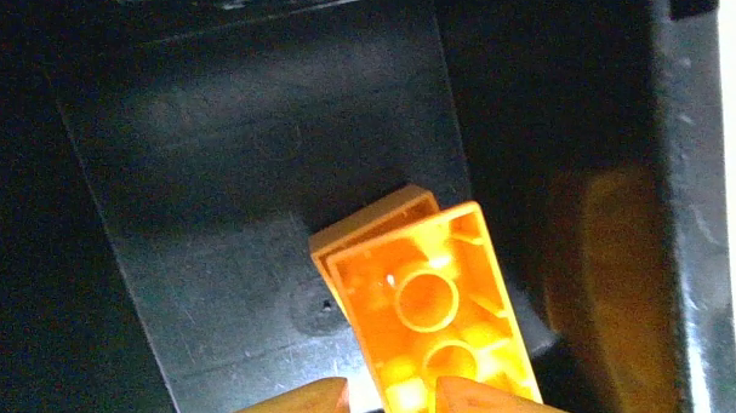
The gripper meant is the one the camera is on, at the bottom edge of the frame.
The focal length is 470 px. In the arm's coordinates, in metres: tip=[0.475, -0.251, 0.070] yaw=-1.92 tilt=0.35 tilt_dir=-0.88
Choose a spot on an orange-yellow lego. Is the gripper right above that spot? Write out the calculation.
Orange-yellow lego: pixel (420, 287)
Going straight down, the gripper lands at: (387, 380)
Offset right in the image ~ 0.009 m
Offset up in the image ~ 0.018 m
Image right, in the arm's axes = (cos(yaw), sin(yaw)) = (cos(-1.92), sin(-1.92)) = (-0.342, -0.940)
Image up, in the arm's axes = (-sin(yaw), cos(yaw)) = (0.940, -0.342)
Move = offset right * image right + offset up * image up = 0.009 * (-0.342, -0.940) + 0.018 * (0.940, -0.342) = (0.014, -0.015) m
New position = tip + move = (0.475, -0.251) + (0.014, -0.015) = (0.489, -0.266) m
Length of the move = sqrt(0.014**2 + (-0.015)**2) = 0.021 m
Lined up (within 0.02 m)? 0.021 >= 0.02, so no
